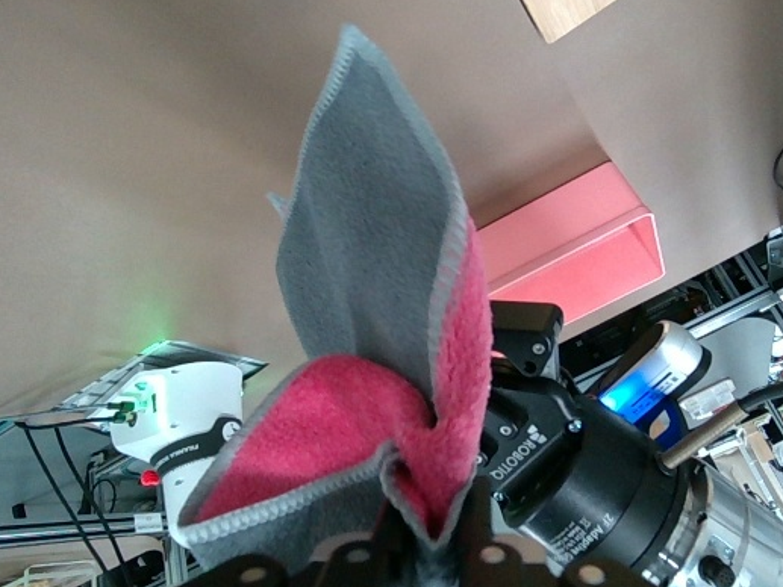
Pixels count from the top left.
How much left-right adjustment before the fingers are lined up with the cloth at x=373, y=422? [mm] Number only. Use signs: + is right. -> -16
